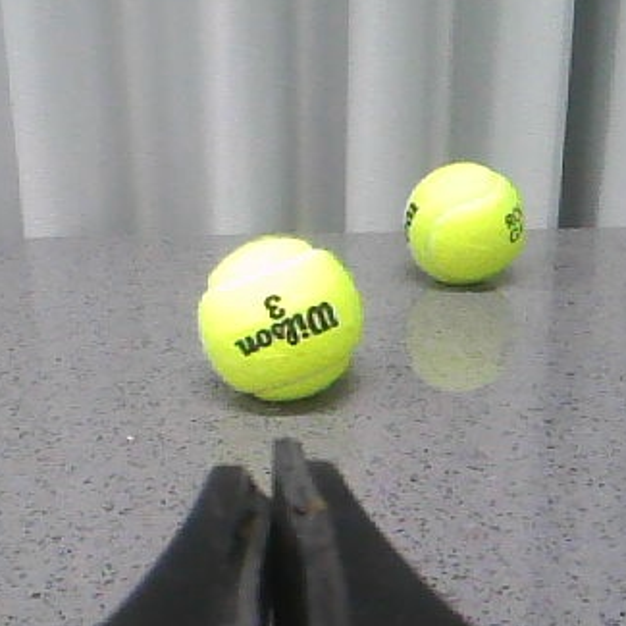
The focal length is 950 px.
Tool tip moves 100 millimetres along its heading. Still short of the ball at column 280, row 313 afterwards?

Yes

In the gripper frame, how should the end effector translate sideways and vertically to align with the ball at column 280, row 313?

The sideways and vertical offset from the gripper's axis to the ball at column 280, row 313 is 9 millimetres to the right and 53 millimetres down.

